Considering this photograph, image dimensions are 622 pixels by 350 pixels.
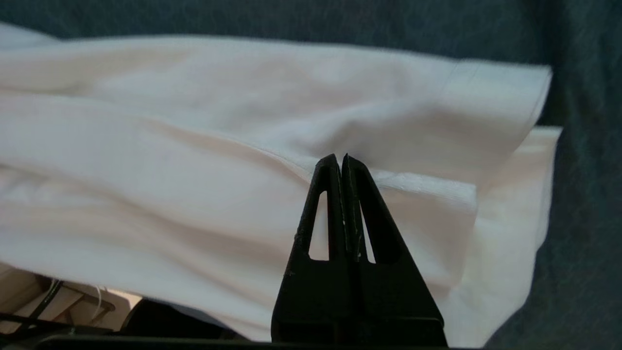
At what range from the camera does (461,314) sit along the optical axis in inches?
4.94

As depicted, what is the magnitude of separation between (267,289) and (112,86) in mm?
125

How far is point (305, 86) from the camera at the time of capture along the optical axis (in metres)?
0.121

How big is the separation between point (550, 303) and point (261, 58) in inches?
6.09

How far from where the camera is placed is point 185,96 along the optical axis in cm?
13.8

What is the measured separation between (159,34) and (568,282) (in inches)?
7.93

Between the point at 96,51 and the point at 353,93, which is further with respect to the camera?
the point at 96,51

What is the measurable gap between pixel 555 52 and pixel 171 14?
0.493ft

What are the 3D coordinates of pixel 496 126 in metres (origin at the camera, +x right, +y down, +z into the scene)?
(0.057, -0.015, 0.097)

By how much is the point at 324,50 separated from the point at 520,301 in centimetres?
12.2

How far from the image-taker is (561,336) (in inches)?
5.27

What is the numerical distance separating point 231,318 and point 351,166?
0.397ft

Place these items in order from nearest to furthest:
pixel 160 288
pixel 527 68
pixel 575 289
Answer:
pixel 527 68 → pixel 575 289 → pixel 160 288

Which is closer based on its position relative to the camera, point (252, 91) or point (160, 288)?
point (252, 91)

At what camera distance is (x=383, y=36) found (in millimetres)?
120

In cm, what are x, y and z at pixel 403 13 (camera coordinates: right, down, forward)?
(3.3, -5.9, 11.5)

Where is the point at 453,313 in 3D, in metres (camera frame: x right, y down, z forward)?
(0.058, 0.056, 0.127)

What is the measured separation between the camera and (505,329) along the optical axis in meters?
0.141

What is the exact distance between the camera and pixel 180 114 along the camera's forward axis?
141 millimetres

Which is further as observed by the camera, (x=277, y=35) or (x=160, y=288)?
(x=160, y=288)

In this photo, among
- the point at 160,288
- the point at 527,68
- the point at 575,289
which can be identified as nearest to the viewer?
the point at 527,68

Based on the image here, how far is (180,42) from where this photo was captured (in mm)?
133

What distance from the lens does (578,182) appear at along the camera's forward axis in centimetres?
10.9
